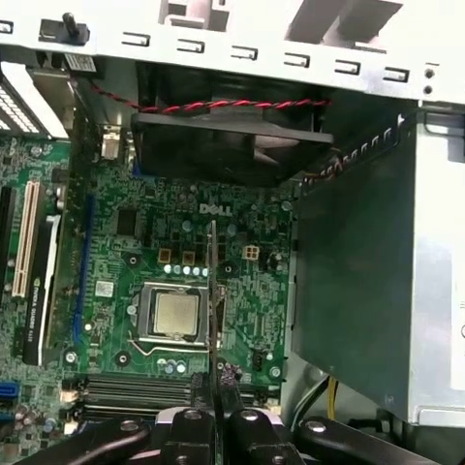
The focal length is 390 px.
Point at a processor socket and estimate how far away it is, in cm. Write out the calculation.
Location: (172, 309)
Edge pixels: (171, 343), (175, 284)
Span in the image = sqrt((175 - 171)^2 + (343 - 284)^2) = 59 px
Real span ≈ 4.4 cm
Distance from the camera = focal length * real span / span in the image = 390 * 4.4 / 59 = 29.1 cm
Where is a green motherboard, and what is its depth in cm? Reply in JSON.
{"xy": [88, 294], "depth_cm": 29.4}
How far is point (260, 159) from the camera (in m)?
0.21
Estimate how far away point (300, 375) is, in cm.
31.0
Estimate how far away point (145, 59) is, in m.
0.15
